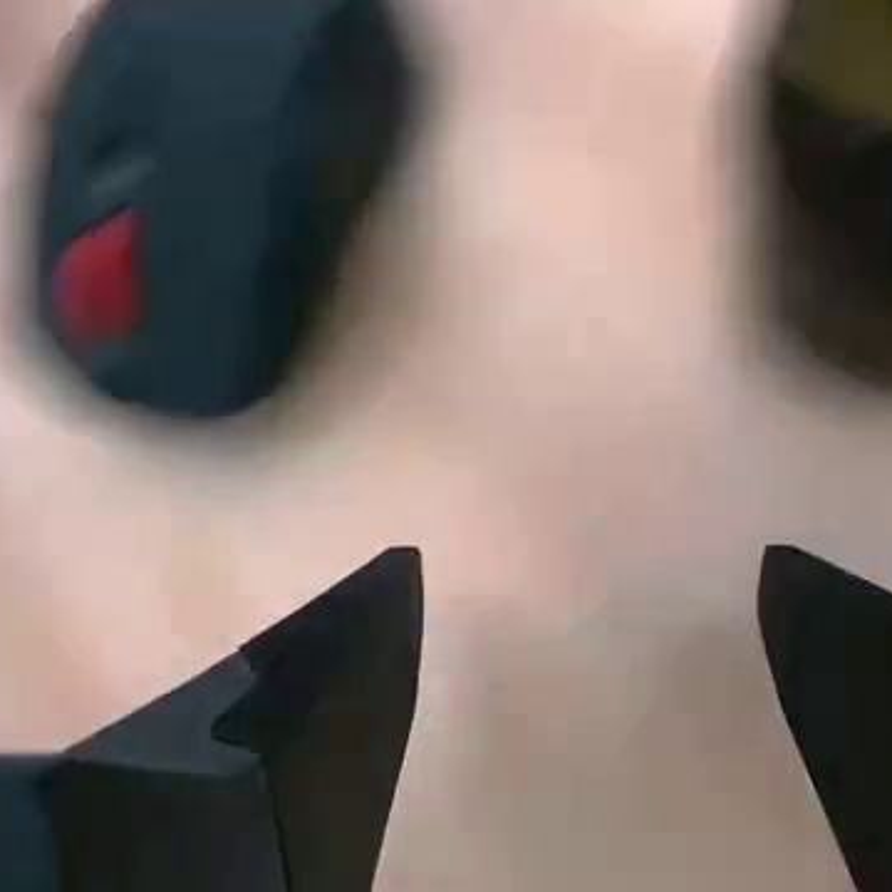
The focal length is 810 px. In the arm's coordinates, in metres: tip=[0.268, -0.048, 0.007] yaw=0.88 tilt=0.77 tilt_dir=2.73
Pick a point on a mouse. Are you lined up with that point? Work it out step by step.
Mouse: at (209, 199)
Spot straight below the gripper: (620, 611)
Error right in the image ≈ -0.057 m
Error up in the image ≈ 0.062 m
Image right, in the arm's axes = (cos(yaw), sin(yaw)) = (cos(0.88), sin(0.88)) = (0.637, 0.771)
Image up, in the arm's axes = (-sin(yaw), cos(yaw)) = (-0.771, 0.637)
Move = error right × image right + error up × image up = -0.057 × (0.637, 0.771) + 0.062 × (-0.771, 0.637) = (-0.084, -0.004) m
Target = tip + move = (0.268, -0.048) + (-0.084, -0.004) = (0.184, -0.052) m
Length of the move = √((-0.084)² + (-0.004)²) = 0.084 m
Lined up (within 0.02 m)? 0.084 ≥ 0.02, so no
